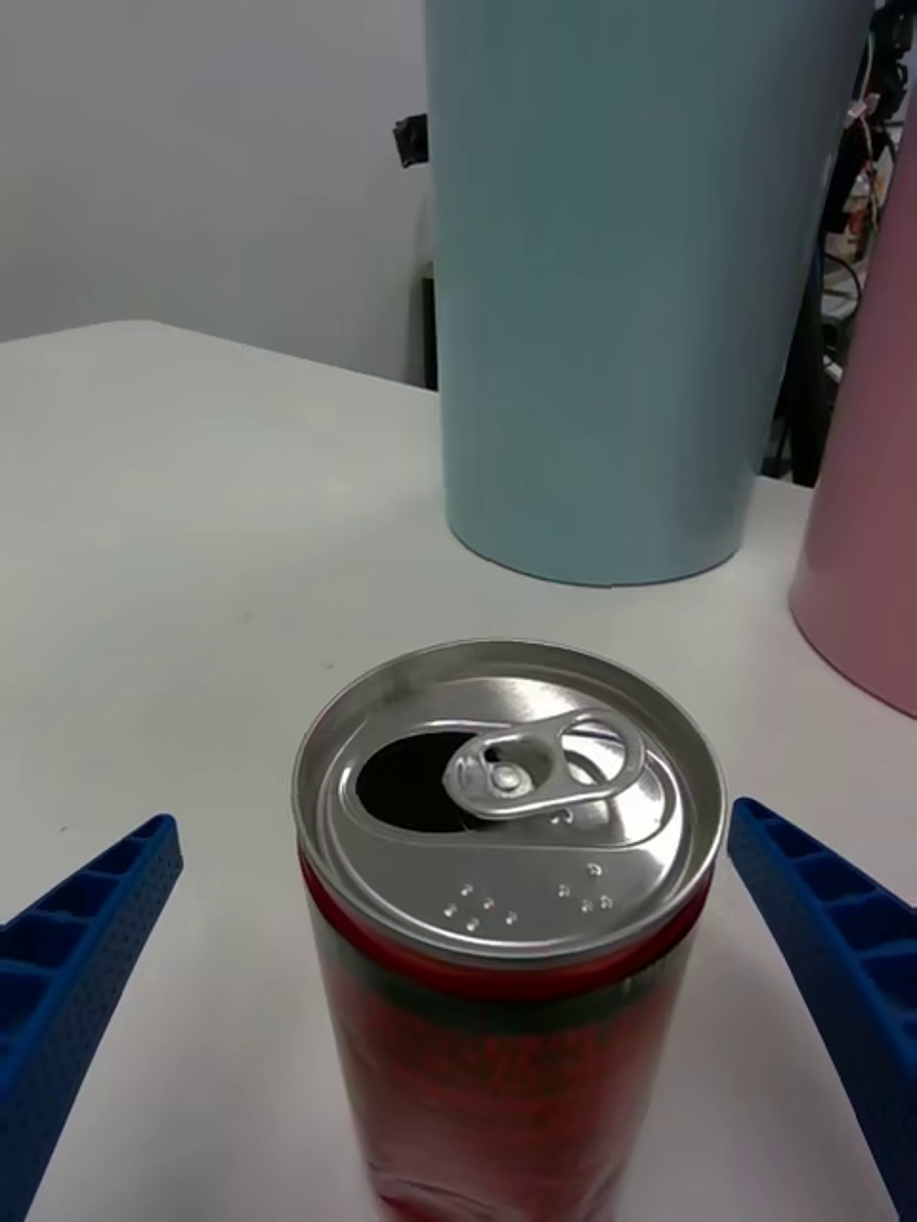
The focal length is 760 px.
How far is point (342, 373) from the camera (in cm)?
60.0
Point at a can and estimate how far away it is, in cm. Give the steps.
Pixel: (507, 902)
Endpoints: (316, 931), (692, 931)
Apparent size = 692 - 316 = 376 px
True size ≈ 4.2 cm
Depth = focal length * true size / apparent size = 760 * 4.2 / 376 = 8.5 cm
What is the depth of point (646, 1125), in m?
0.150
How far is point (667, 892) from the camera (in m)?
0.078
